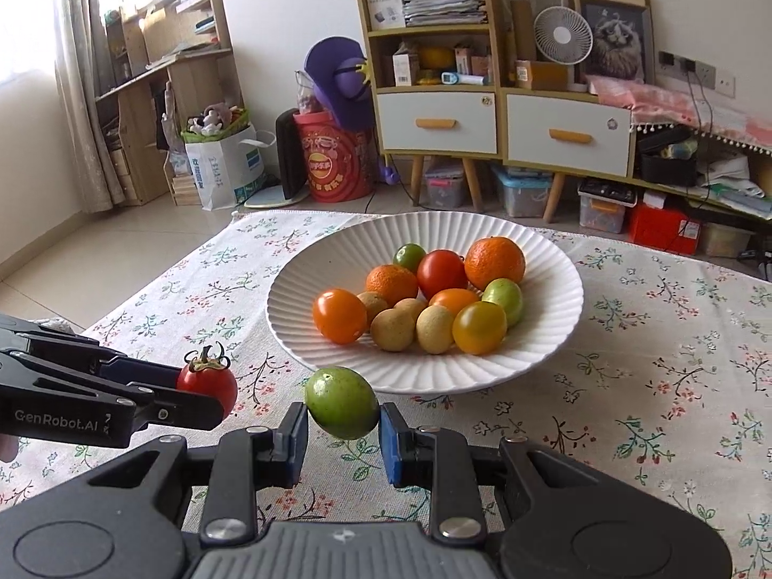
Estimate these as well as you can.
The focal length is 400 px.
Would a 6.1 cm gap between the fingers be too small for the orange tomato seen at (338, 311)?
A: Yes
B: No
B
If the red tomato seen at (441, 267) marks the destination, how far should the orange tomato seen at (338, 311) travel left/right, up/down and forward/back as the camera sees it?
A: right by 7.0 cm / down by 3.1 cm / forward by 3.8 cm
B: left by 7.0 cm / up by 3.1 cm / forward by 3.8 cm
C: right by 7.0 cm / up by 3.1 cm / forward by 3.8 cm
D: left by 7.0 cm / down by 3.1 cm / forward by 3.8 cm
C
If the orange tomato seen at (338, 311) had to go to where the yellowish fruit seen at (435, 320) is, what would the move be in the camera's left/right, up/down and forward/back directions?
A: right by 5.5 cm / down by 0.5 cm / back by 0.5 cm
B: left by 5.5 cm / down by 0.5 cm / back by 0.5 cm
A
if the fingers only open to 0.9 cm, is the yellowish fruit seen at (435, 320) narrow enough for them?
A: No
B: Yes
A
What is the camera-frame offset (left/right, up/down, forward/back) of the white ribbed plate seen at (340, 260) relative to the yellowish fruit seen at (435, 320)?
A: left by 5.4 cm / down by 4.8 cm / forward by 9.2 cm
B: right by 5.4 cm / down by 4.8 cm / forward by 9.2 cm
C: left by 5.4 cm / up by 4.8 cm / forward by 9.2 cm
D: right by 5.4 cm / up by 4.8 cm / forward by 9.2 cm
C
